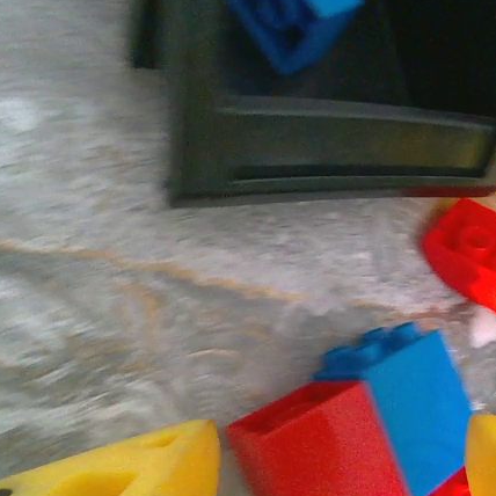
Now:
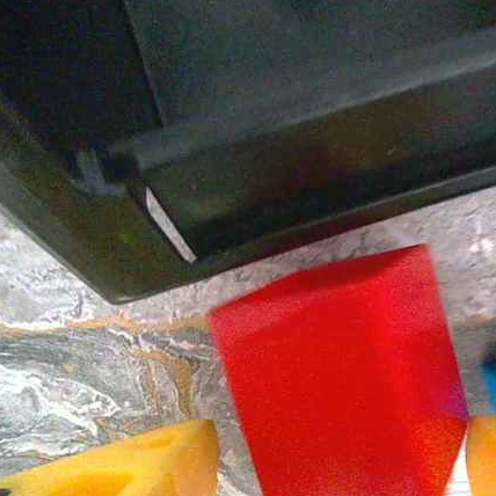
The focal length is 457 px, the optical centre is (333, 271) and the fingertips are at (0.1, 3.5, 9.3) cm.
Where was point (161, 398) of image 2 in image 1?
[129, 323]
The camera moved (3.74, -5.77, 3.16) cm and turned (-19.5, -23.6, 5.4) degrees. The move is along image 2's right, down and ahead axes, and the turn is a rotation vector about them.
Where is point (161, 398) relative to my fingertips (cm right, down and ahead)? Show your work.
Same point in image 1: (129, 323)
Lens distortion: small
Corrected for the turn = (129, 323) rotated by (19.5, 23.6, -5.4) degrees = (327, 175)
Disparity in y = 175 - 398 = -223 px
Pixels from centre = 175 - 271 = -96 px
Depth = (focal length * move down - pixels from centre * move ahead) / disparity = (457 * (-5.77) - (-96) * 3.16) / (-223) = (-2636.89 - (-303.36)) / (-223) = -2333.53 / (-223) = 10.5 cm
Right of the camera = (x - centre x) * depth / focal length = (161 - 333) * 10.5 / 457 = -4.0 cm
Down from the camera = (y - centre y) * depth / focal length = (398 - 271) * 10.5 / 457 = 2.9 cm
Offset = (right, down, depth) - fingertips = (-4.0, 2.9, 10.5) - (0.1, 3.5, 9.3) = (-4.1, -0.6, 1.2) cm
Between the fingers? maybe
